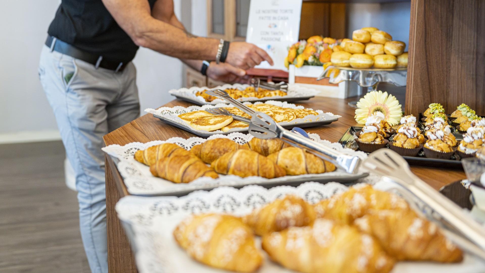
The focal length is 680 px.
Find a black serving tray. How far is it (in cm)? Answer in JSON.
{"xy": [410, 160], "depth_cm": 113.8}
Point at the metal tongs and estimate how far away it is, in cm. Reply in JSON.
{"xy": [293, 139], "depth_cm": 108.3}
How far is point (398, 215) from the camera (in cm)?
81.2
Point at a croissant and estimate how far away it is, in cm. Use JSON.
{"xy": [408, 236], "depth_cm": 79.9}
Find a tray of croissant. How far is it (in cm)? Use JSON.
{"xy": [220, 163], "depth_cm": 106.2}
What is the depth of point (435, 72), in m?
1.439
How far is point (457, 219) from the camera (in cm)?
80.9
